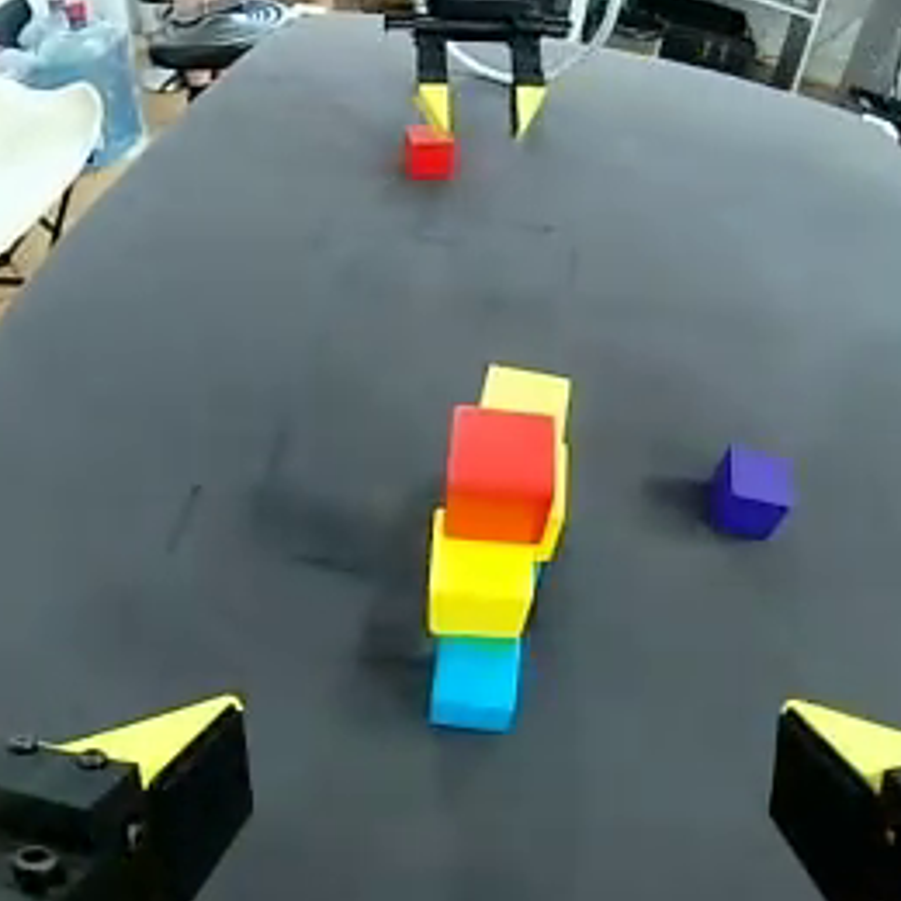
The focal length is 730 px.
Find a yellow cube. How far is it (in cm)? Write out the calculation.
Position in the image: (479, 576)
Edge pixels: (431, 573), (535, 573)
Apparent size = 535 - 431 = 104 px
Physical size ≈ 3.1 cm
Distance from the camera = focal length * physical size / apparent size = 730 * 3.1 / 104 = 21.8 cm
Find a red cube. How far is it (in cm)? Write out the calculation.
Position in the image: (500, 466)
Edge pixels: (494, 538), (507, 414)
Apparent size = sqrt((507 - 494)^2 + (538 - 414)^2) = 125 px
Physical size ≈ 3.7 cm
Distance from the camera = focal length * physical size / apparent size = 730 * 3.7 / 125 = 21.6 cm
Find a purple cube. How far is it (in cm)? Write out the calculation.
Position in the image: (746, 500)
Edge pixels: (739, 537), (762, 453)
Apparent size = sqrt((762 - 739)^2 + (537 - 453)^2) = 87 px
Physical size ≈ 4.2 cm
Distance from the camera = focal length * physical size / apparent size = 730 * 4.2 / 87 = 35.2 cm
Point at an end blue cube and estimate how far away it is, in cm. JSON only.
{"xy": [479, 670], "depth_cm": 25.7}
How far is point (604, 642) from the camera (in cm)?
30.3
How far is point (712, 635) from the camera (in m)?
0.310
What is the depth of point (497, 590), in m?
0.215
